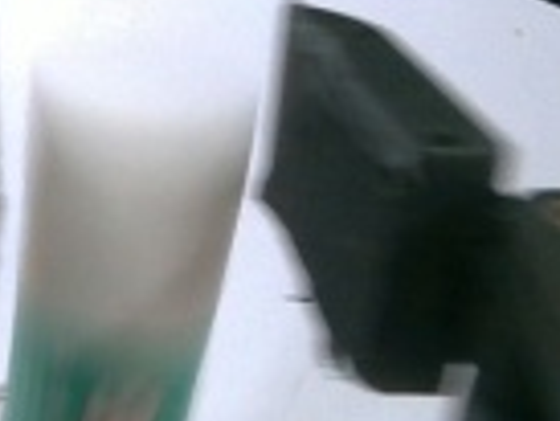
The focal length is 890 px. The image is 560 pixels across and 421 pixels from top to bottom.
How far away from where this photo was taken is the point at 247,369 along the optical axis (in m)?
0.27

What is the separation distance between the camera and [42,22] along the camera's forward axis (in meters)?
0.35

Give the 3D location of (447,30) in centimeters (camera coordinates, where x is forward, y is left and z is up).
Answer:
(40.3, -6.9, 7.8)

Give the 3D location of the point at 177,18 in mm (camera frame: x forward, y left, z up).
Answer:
(367, 43, 80)

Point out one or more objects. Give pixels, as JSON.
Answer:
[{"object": "upright green-and-white tube", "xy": [108, 369]}]

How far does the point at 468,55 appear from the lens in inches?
15.50

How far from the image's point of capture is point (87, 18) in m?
0.35

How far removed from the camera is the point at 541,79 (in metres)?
0.39

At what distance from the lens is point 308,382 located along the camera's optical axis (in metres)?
0.27

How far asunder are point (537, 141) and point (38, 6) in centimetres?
20.2

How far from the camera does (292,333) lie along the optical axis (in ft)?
0.92

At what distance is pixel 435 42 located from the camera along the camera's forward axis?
0.40 meters
